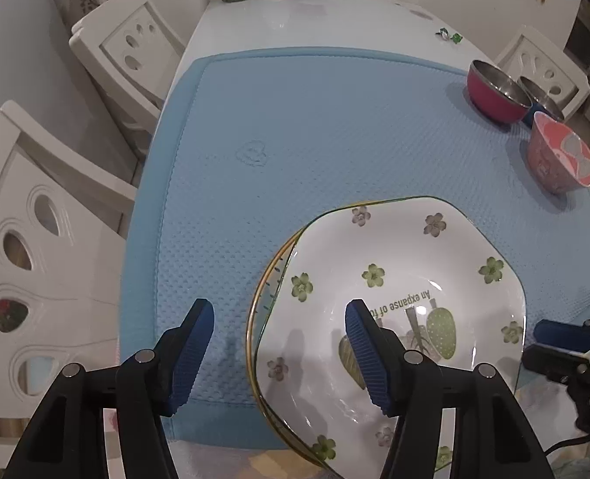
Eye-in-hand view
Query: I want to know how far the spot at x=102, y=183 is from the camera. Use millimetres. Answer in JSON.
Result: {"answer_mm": 279}
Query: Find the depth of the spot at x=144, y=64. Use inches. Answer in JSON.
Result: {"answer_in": 14.5}
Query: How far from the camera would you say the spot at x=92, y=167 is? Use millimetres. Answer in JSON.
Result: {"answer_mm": 267}
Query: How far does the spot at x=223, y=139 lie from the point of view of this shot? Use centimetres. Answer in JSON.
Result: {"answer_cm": 25.7}
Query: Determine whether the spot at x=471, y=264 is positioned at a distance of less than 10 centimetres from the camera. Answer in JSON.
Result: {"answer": false}
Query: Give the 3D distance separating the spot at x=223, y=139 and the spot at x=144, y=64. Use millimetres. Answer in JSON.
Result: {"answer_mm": 331}
